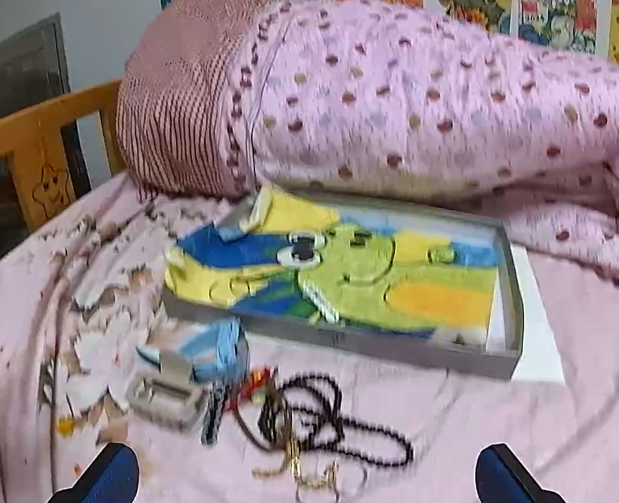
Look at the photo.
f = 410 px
Which object lies further away from the lens, point x=521, y=397 or point x=577, y=93?
1: point x=577, y=93
2: point x=521, y=397
1
Looking at this photo, what's the depth of point x=108, y=333?
1: 3.9 cm
2: 17.7 cm
3: 37.5 cm
4: 8.3 cm
3
Which has the lower depth value, point x=432, y=49 or point x=613, y=236?
1: point x=613, y=236
2: point x=432, y=49
1
Depth reading at point x=449, y=11?
1: 46.0 cm
2: 443.2 cm
3: 97.8 cm
4: 208.2 cm
3
Find the distance between point x=374, y=291 and the camera.
1: 15.4 cm
2: 25.6 cm
3: 42.5 cm
3
I need the actual distance from point x=577, y=93 to point x=108, y=333, not the on-screen one.
1: 59.1 cm
2: 85.2 cm
1
Quick check: how far is point x=432, y=49 from point x=521, y=397?
1: 17.8 cm
2: 45.7 cm
3: 28.5 cm
2
